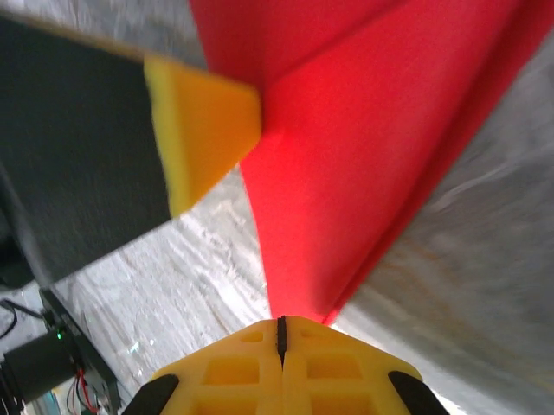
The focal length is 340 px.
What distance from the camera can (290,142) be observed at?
98 millimetres

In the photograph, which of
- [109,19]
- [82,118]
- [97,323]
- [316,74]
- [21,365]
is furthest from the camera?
[21,365]

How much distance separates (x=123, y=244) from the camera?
0.080 metres

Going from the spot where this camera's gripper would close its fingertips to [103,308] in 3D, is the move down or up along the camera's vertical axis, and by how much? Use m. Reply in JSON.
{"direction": "down", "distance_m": 0.051}

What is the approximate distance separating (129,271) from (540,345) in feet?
0.700

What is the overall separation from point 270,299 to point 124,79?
0.294 ft

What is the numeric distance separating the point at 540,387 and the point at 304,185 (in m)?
0.072

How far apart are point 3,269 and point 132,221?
33mm

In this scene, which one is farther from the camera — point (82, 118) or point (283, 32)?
point (283, 32)

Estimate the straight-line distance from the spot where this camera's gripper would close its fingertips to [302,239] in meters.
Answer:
0.029

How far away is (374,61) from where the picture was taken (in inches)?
2.97

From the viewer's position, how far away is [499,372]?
0.255 ft

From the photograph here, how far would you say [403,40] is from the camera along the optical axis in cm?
7.0

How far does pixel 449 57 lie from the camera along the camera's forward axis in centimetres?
6.5

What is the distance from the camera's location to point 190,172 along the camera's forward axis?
79 mm

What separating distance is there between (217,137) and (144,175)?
20 millimetres

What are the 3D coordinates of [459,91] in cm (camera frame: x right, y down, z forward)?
(3.6, -2.3, 6.6)

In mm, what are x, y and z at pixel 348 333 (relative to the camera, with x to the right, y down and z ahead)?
(22, 39, 106)

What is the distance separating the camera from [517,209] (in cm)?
6.6

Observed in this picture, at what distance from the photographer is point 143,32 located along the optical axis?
0.434ft

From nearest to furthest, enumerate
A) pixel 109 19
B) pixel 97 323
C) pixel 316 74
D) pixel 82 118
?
pixel 82 118 → pixel 316 74 → pixel 109 19 → pixel 97 323

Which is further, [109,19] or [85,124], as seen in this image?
[109,19]

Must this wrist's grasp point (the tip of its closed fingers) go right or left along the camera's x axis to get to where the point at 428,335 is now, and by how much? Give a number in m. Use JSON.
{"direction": "right", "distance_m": 0.038}

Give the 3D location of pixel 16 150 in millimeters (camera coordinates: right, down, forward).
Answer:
(-50, -11, 63)

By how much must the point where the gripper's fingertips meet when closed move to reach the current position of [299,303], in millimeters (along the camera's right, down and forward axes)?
(6, -2, 23)

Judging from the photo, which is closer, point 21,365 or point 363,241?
point 363,241
